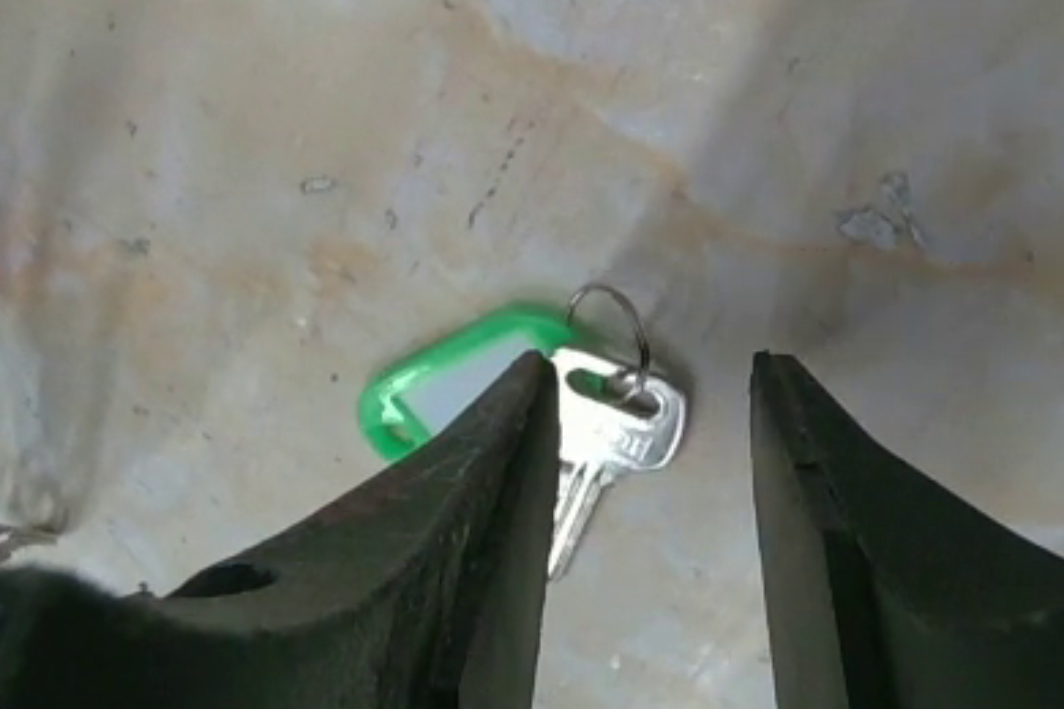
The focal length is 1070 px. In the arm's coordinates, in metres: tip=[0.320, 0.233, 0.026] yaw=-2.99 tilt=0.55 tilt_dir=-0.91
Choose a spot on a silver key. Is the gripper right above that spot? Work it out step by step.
Silver key: at (626, 432)
Where the gripper would land: (682, 335)
Error right in the picture ≈ -0.009 m
Error up in the picture ≈ -0.019 m
Picture right, in the arm's axes = (cos(yaw), sin(yaw)) = (cos(-2.99), sin(-2.99)) = (-0.989, -0.151)
Picture up, in the arm's axes = (-sin(yaw), cos(yaw)) = (0.151, -0.989)
Move = error right × picture right + error up × picture up = -0.009 × (-0.989, -0.151) + (-0.019) × (0.151, -0.989) = (0.006, 0.020) m
Goal = tip + move = (0.320, 0.233) + (0.006, 0.020) = (0.326, 0.253) m
Length of the move = √(0.006² + 0.020²) = 0.021 m
Lined up (within 0.02 m)? 0.021 ≥ 0.02, so no
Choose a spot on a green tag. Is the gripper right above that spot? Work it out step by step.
Green tag: at (429, 391)
Where the gripper would land: (682, 335)
Error right in the picture ≈ -0.042 m
Error up in the picture ≈ -0.017 m
Picture right, in the arm's axes = (cos(yaw), sin(yaw)) = (cos(-2.99), sin(-2.99)) = (-0.989, -0.151)
Picture up, in the arm's axes = (-sin(yaw), cos(yaw)) = (0.151, -0.989)
Move = error right × picture right + error up × picture up = -0.042 × (-0.989, -0.151) + (-0.017) × (0.151, -0.989) = (0.039, 0.023) m
Goal = tip + move = (0.320, 0.233) + (0.039, 0.023) = (0.359, 0.256) m
Length of the move = √(0.039² + 0.023²) = 0.045 m
Lined up (within 0.02 m)? 0.045 ≥ 0.02, so no
